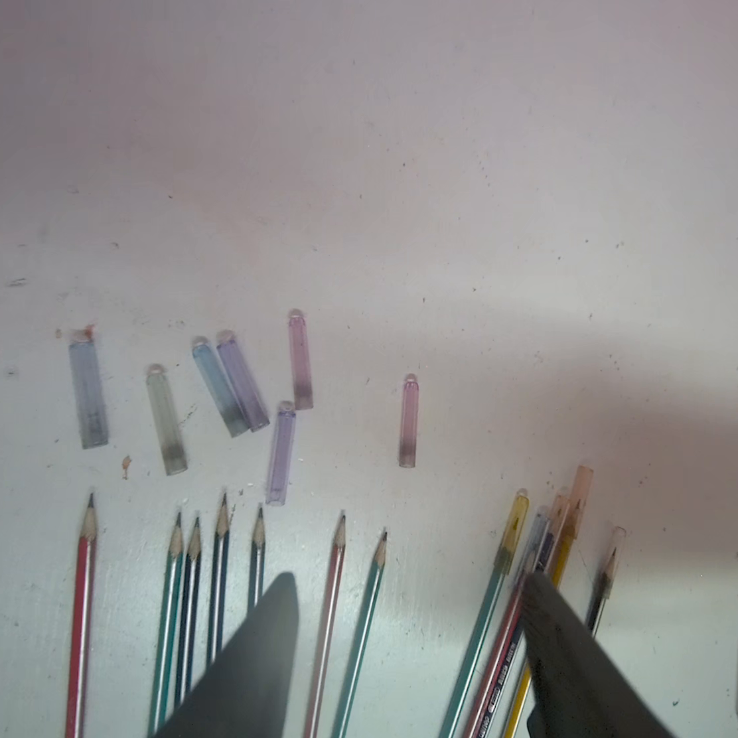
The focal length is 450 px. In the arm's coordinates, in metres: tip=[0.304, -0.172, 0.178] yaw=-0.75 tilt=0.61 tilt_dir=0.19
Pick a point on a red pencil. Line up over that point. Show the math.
Red pencil: pixel (85, 561)
Spot straight below the gripper: (296, 449)
Error right in the image ≈ -0.098 m
Error up in the image ≈ -0.042 m
Image right, in the arm's axes = (cos(yaw), sin(yaw)) = (cos(-0.75), sin(-0.75)) = (0.732, -0.682)
Image up, in the arm's axes = (-sin(yaw), cos(yaw)) = (0.682, 0.732)
Move = error right * image right + error up * image up = -0.098 * (0.732, -0.682) + (-0.042) * (0.682, 0.732) = (-0.100, 0.036) m
Goal = tip + move = (0.304, -0.172) + (-0.100, 0.036) = (0.204, -0.136) m
Length of the move = sqrt((-0.100)^2 + 0.036^2) = 0.106 m
Already lined up (within 0.02 m)? 0.106 >= 0.02, so no
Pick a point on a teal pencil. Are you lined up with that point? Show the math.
Teal pencil: pixel (377, 561)
Spot straight below the gripper: (296, 449)
Error right in the image ≈ 0.047 m
Error up in the image ≈ -0.065 m
Image right, in the arm's axes = (cos(yaw), sin(yaw)) = (cos(-0.75), sin(-0.75)) = (0.732, -0.682)
Image up, in the arm's axes = (-sin(yaw), cos(yaw)) = (0.682, 0.732)
Move = error right * image right + error up * image up = 0.047 * (0.732, -0.682) + (-0.065) * (0.682, 0.732) = (-0.010, -0.080) m
Goal = tip + move = (0.304, -0.172) + (-0.010, -0.080) = (0.294, -0.252) m
Length of the move = sqrt((-0.010)^2 + (-0.080)^2) = 0.081 m
Lined up (within 0.02 m)? 0.081 >= 0.02, so no
